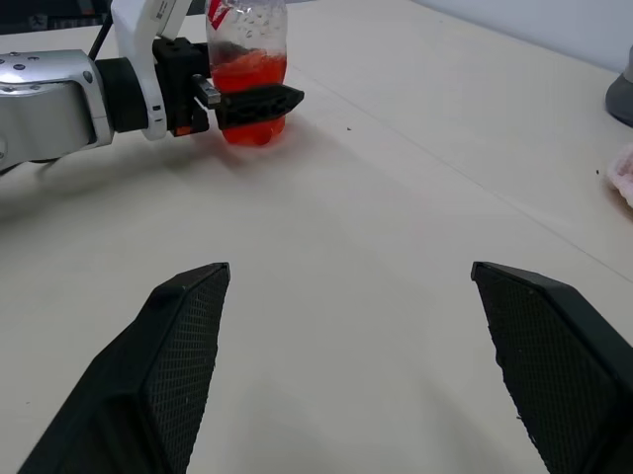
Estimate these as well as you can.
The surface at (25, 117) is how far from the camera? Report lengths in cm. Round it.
approximately 22 cm
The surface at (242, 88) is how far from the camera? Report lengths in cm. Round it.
approximately 30 cm
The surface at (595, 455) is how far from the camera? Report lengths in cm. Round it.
approximately 6 cm
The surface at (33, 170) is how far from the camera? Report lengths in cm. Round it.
approximately 29 cm
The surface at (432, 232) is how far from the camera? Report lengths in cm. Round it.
approximately 27 cm
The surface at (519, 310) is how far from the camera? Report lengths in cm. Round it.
approximately 8 cm
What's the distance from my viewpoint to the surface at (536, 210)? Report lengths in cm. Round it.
approximately 30 cm
